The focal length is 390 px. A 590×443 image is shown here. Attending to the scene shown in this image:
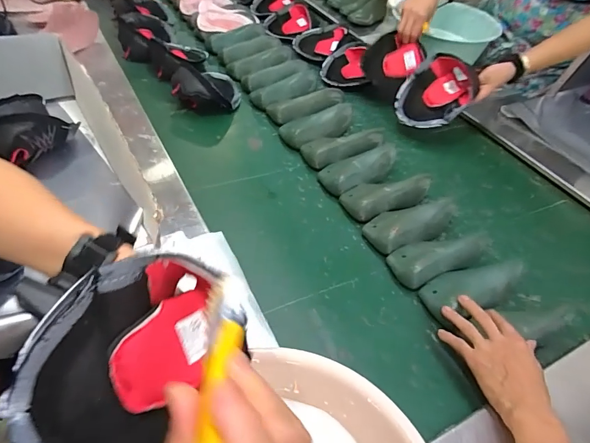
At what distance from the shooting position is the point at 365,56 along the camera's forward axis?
3.704 feet

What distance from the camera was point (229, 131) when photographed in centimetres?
93.1

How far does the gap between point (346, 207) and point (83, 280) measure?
24.23 inches

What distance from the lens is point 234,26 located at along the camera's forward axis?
1.283 meters

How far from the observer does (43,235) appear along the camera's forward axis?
32.9cm

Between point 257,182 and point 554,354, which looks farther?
point 257,182

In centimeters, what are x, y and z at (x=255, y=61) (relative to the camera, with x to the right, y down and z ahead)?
(-11.4, -44.5, 110.3)

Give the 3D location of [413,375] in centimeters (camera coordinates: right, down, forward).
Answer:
(17.3, 22.8, 57.4)

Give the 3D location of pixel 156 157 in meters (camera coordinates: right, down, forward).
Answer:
(-0.291, -0.133, 0.792)

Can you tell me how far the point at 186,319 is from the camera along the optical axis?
11.82 inches

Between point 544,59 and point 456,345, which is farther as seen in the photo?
point 544,59

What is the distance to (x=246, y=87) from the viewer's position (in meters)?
1.071

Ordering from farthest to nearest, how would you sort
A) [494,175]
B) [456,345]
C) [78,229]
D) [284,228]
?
[494,175]
[284,228]
[456,345]
[78,229]

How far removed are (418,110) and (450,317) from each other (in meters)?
0.578

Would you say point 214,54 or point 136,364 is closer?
point 136,364

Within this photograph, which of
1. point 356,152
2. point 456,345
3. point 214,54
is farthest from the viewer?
point 214,54

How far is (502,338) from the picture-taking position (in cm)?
55.7

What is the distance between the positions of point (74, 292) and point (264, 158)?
2.265 feet

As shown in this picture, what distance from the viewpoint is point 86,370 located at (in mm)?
250

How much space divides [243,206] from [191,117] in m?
0.339

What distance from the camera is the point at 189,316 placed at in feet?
0.990

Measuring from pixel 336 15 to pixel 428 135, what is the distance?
2.408 ft

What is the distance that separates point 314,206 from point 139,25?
79.9 centimetres
